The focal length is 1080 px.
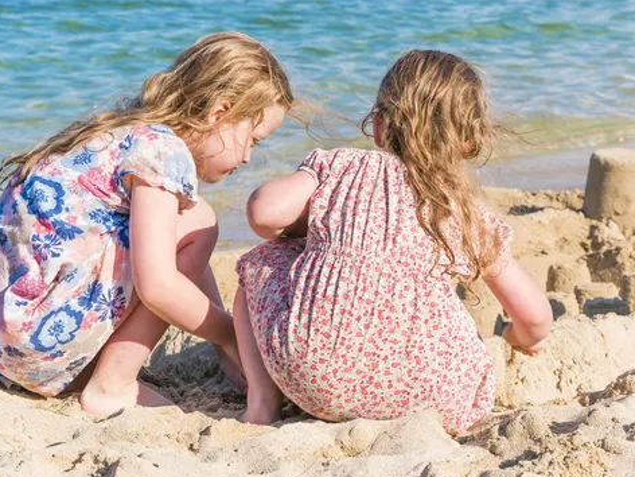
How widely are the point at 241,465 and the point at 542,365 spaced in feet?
3.66

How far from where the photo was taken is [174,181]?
8.04 ft

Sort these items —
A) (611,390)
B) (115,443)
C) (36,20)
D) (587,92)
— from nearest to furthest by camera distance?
(115,443) → (611,390) → (587,92) → (36,20)

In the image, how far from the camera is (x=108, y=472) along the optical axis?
6.74 ft

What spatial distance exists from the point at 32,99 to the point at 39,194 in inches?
210

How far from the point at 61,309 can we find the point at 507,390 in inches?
47.2

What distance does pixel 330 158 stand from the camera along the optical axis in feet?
8.05

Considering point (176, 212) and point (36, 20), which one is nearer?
point (176, 212)

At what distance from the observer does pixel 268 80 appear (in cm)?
263

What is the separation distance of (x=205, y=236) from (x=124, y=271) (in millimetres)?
230

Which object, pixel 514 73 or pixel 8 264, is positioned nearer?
pixel 8 264

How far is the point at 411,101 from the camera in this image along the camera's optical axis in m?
2.46

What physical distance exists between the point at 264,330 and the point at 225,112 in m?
0.55

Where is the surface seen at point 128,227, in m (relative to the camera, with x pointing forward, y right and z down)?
(2.56, -0.45, -0.03)

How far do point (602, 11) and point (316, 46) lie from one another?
5.36 meters

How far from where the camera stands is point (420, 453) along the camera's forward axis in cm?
223

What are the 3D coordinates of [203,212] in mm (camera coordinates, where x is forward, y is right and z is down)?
(2683, -282, -65)

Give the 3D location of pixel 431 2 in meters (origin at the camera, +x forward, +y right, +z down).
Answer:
(13.91, 1.46, -3.04)

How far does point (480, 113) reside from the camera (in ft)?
8.29

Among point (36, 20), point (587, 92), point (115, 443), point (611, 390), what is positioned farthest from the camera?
point (36, 20)

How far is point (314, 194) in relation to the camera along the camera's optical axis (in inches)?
95.2

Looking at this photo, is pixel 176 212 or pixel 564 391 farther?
pixel 564 391

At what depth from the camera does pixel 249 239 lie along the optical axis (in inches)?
208
